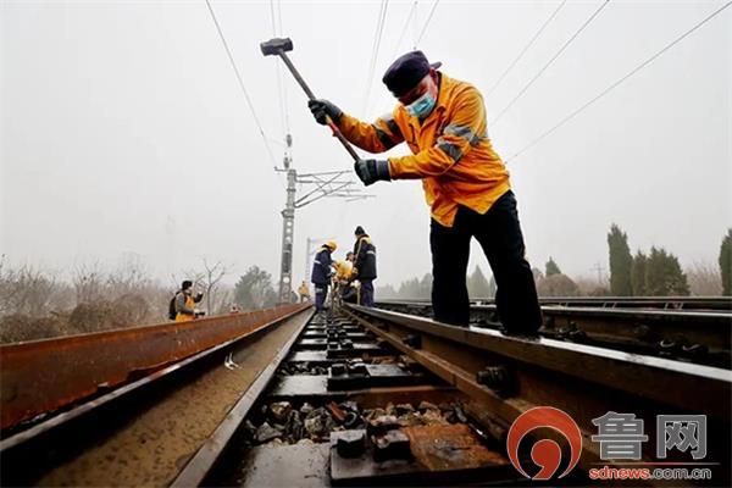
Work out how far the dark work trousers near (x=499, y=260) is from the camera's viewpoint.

2.32 m

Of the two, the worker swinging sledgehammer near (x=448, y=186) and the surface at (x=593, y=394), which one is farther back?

the worker swinging sledgehammer near (x=448, y=186)

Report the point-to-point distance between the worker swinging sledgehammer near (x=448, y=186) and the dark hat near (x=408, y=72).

0.63 m

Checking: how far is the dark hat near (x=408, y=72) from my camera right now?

2.32 m

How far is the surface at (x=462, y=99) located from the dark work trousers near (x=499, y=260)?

0.86 m

